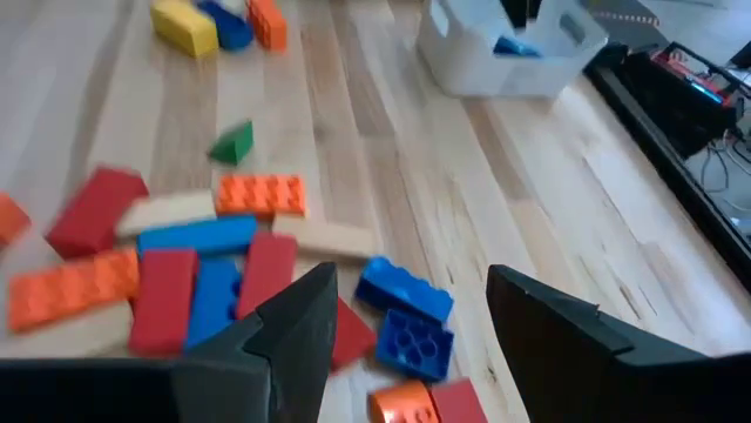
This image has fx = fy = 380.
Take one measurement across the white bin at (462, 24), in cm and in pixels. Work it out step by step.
Actual size ≈ 20.9 cm
Edges: (419, 48), (600, 48)
Size in pixels = 600 - 419 = 181 px
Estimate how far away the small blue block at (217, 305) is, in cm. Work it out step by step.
Actual size ≈ 2.3 cm
Edges: (194, 301), (234, 309)
Size in pixels = √((234 - 194)² + (309 - 301)²) = 41 px
Distance = focal length × actual size / size in pixels = 380 × 2.3 / 41 = 21.3 cm
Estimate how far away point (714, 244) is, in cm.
39.8
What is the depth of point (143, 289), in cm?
21.9
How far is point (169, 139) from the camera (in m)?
0.321
